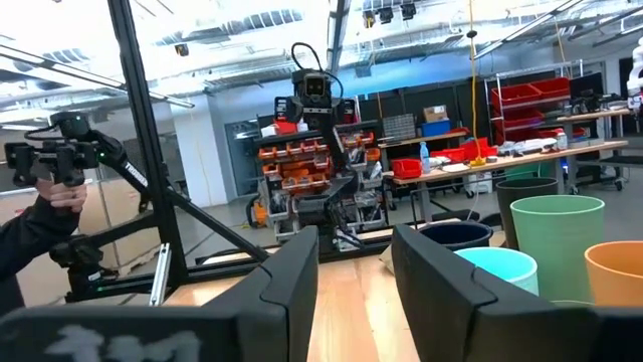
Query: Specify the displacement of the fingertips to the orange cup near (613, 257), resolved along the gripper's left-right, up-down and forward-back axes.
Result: right by 242mm, down by 104mm, forward by 144mm
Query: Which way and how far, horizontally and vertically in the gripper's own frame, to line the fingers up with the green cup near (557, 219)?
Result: right by 229mm, down by 95mm
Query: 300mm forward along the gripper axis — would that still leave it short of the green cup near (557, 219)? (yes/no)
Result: no
